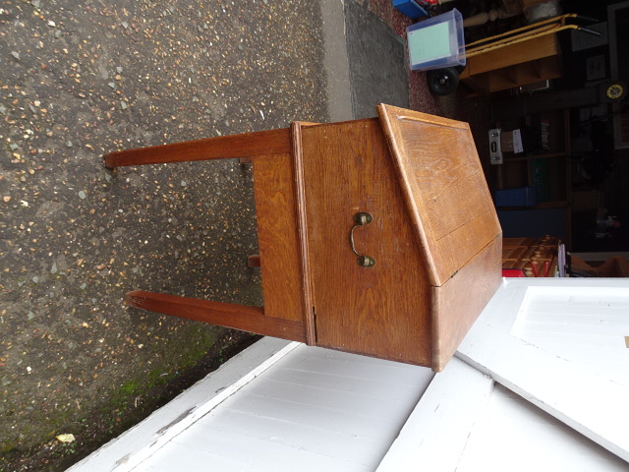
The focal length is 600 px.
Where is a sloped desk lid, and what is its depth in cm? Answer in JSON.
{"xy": [440, 187], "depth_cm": 126.9}
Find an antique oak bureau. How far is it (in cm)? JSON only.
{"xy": [356, 235], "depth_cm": 116.8}
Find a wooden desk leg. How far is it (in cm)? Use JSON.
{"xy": [206, 149], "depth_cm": 135.8}
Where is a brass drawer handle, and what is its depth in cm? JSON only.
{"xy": [362, 222], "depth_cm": 114.1}
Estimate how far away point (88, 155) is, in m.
1.57
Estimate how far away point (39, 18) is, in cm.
145.8
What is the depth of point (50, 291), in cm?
148.4
